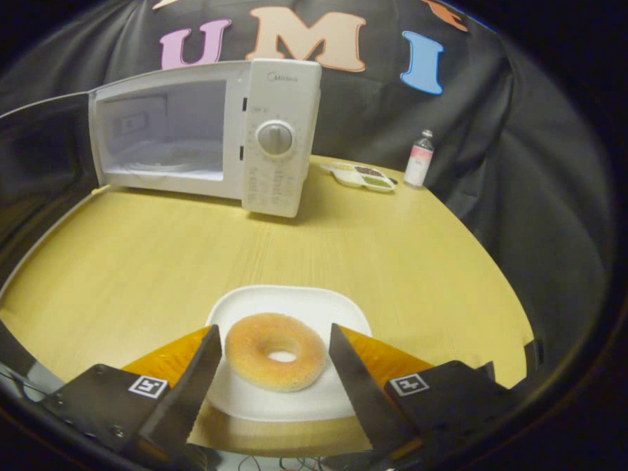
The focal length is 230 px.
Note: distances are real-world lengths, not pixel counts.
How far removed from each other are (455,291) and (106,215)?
58.0cm

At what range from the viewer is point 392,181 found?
0.601m

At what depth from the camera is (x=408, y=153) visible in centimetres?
69.3

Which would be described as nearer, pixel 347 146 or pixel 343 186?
pixel 343 186

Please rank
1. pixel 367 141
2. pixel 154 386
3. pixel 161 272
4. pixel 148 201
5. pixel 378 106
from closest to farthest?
1. pixel 154 386
2. pixel 161 272
3. pixel 148 201
4. pixel 378 106
5. pixel 367 141

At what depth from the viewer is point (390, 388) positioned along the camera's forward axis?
0.074m

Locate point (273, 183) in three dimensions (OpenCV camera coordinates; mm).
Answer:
(-53, -79, 290)

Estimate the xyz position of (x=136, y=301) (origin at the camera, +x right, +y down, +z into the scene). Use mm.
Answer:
(-183, 80, 171)

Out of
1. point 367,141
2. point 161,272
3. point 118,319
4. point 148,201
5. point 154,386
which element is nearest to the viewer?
point 154,386

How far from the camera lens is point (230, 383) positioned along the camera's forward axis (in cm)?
13.0

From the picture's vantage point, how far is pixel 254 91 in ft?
0.673

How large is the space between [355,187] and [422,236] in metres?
0.209

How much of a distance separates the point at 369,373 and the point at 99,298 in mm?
272

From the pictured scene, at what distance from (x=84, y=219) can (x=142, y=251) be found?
0.625 feet

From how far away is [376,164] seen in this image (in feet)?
2.394

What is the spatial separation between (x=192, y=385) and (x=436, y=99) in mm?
902

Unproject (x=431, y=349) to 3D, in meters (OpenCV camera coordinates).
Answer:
(0.135, 0.138, 0.192)

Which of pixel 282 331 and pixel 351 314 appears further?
pixel 351 314

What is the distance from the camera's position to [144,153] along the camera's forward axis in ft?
1.129

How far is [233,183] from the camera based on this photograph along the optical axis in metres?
0.321

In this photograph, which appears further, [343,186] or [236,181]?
[343,186]

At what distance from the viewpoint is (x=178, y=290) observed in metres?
0.198

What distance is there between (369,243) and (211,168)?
29.8 cm
